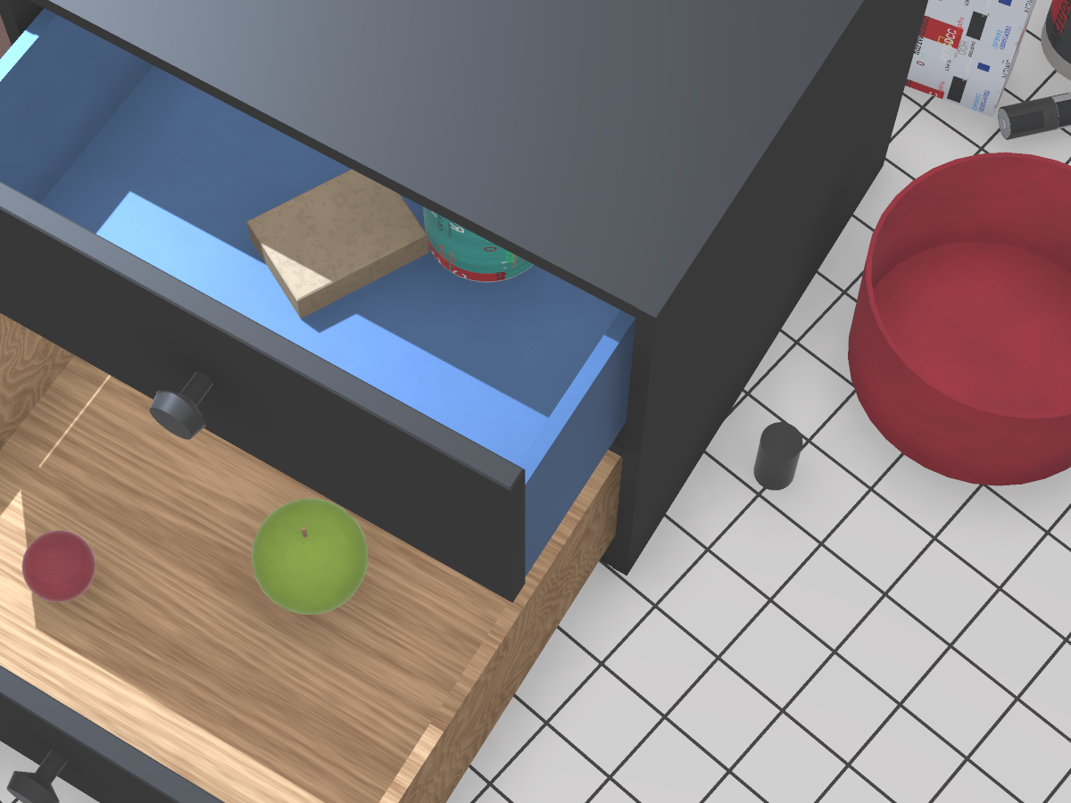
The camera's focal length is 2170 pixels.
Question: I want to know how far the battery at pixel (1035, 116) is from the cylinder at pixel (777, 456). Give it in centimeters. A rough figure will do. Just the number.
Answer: 30

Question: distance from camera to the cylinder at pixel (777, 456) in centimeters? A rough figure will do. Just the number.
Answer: 122

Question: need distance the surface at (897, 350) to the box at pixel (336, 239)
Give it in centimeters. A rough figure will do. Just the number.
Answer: 31

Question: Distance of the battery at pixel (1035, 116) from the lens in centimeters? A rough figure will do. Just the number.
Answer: 135

